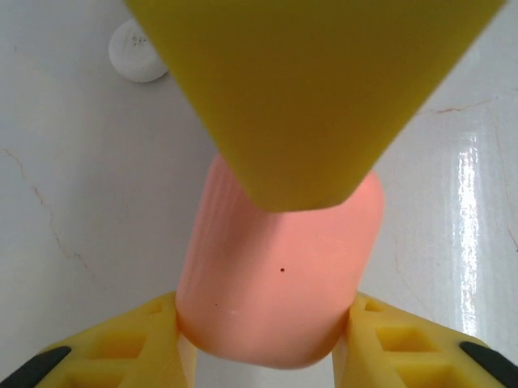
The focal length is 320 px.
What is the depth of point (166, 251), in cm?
20.5
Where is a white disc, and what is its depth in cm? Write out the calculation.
Position in the image: (135, 60)
Edges: (116, 30), (149, 81)
Apparent size = √((149 - 116)² + (81 - 30)²) = 61 px
Physical size ≈ 4.6 cm
Depth = focal length · physical size / apparent size = 320 · 4.6 / 61 = 24.1 cm
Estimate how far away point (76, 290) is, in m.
0.21
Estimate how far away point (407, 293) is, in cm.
17.8
